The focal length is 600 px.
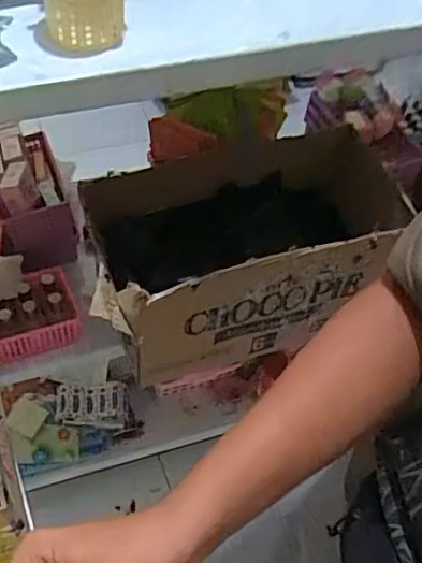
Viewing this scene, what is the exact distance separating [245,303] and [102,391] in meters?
0.596

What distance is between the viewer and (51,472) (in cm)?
128.1

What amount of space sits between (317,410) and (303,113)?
3.205ft

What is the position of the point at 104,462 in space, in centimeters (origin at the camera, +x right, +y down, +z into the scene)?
(-24.7, 42.5, 132.8)

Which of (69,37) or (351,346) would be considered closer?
(351,346)

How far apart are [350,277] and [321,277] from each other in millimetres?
52

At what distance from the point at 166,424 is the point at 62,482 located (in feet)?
0.931

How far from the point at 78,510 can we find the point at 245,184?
34.42 inches

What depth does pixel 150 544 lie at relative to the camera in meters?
0.339

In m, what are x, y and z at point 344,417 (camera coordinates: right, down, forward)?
(0.092, 0.097, 0.415)

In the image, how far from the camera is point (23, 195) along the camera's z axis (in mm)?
972

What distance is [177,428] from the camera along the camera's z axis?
138.4 centimetres

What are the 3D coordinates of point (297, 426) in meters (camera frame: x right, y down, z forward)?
(0.058, 0.100, 0.397)

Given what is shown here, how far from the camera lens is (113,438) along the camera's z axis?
4.394ft

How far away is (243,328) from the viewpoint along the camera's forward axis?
3.066ft

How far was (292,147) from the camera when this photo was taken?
105.7 centimetres

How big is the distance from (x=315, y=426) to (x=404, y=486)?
0.114m

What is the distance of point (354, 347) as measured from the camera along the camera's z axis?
43.6 centimetres

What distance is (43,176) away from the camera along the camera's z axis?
41.45 inches

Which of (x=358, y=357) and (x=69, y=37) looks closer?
(x=358, y=357)
